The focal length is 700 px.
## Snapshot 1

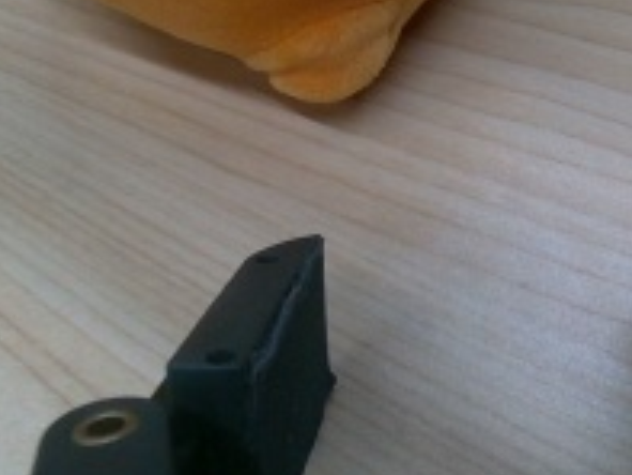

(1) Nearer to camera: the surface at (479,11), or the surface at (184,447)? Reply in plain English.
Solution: In the depth comparison of the surface at (479,11) and the surface at (184,447), the closer one is the surface at (184,447).
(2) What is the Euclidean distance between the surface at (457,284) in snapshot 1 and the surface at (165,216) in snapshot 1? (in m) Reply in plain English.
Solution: The direct distance between the surface at (457,284) in snapshot 1 and the surface at (165,216) in snapshot 1 works out to 0.054 meters.
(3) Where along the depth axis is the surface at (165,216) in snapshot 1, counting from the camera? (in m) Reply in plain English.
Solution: The range from the camera to the surface at (165,216) in snapshot 1 is 0.131 meters.
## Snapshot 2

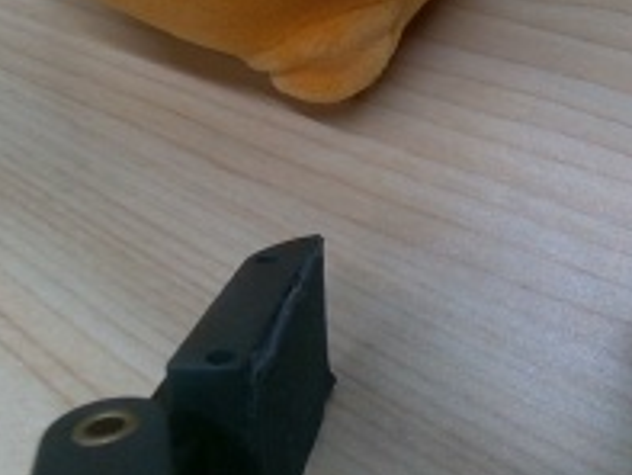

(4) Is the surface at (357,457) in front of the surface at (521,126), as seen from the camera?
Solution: Yes.
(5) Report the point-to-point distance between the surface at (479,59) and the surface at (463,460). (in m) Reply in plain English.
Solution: Between the surface at (479,59) and the surface at (463,460), the distance is 0.081 meters.
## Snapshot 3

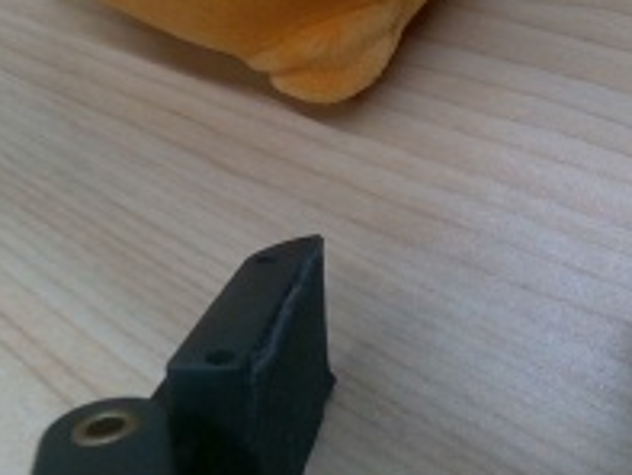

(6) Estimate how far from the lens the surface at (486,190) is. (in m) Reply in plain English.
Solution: Along the camera's viewing axis, the surface at (486,190) is 0.123 meters out.
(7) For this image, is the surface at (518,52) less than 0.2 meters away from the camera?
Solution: Yes.
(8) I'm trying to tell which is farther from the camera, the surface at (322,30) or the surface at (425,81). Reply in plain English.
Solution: Between the surface at (425,81) and the surface at (322,30), the one that lies farther from the camera is the surface at (425,81).
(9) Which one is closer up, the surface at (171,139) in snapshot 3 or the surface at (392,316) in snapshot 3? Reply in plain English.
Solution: Of the surface at (171,139) in snapshot 3 and the surface at (392,316) in snapshot 3, the one in front from the camera's view is the surface at (392,316) in snapshot 3.
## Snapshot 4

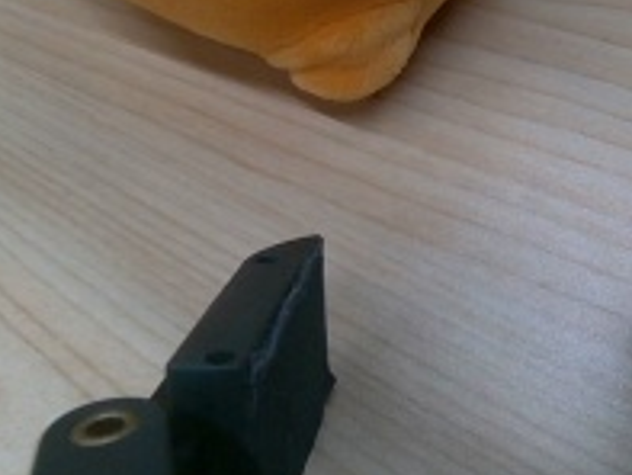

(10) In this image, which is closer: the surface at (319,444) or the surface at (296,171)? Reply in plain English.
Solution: Depth-wise, of the surface at (319,444) and the surface at (296,171), the nearer is the surface at (319,444).
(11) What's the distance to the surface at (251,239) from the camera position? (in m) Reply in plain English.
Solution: The surface at (251,239) has a depth from the camera of 0.126 meters.
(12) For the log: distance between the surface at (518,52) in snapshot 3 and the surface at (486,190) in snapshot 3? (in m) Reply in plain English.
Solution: A straight line from the surface at (518,52) in snapshot 3 to the surface at (486,190) in snapshot 3 would be 0.036 meters long.
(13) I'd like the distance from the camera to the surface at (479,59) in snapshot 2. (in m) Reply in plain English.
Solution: The depth of the surface at (479,59) in snapshot 2 is 0.140 meters.
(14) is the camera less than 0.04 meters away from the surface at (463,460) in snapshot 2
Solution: No.
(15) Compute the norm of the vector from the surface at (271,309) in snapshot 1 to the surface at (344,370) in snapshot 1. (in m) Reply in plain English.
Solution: As the crow flies, the surface at (271,309) in snapshot 1 to the surface at (344,370) in snapshot 1 is 0.038 meters.
